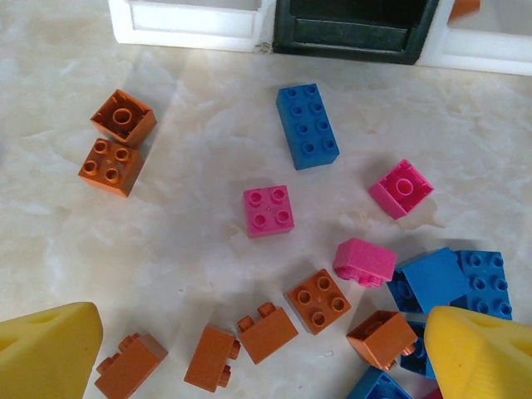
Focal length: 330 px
Q: How far ahead of the fingertips is the long blue brick, measured along the gripper's pointing direction?
A. 0.08 m B. 0.38 m C. 0.18 m D. 0.82 m
A: C
Q: Could you tell me the side and height adjustment to line the gripper up with the long blue brick?
A. 0.03 m to the left / 0.02 m up B. 0.03 m to the right / 0.02 m up
A: B
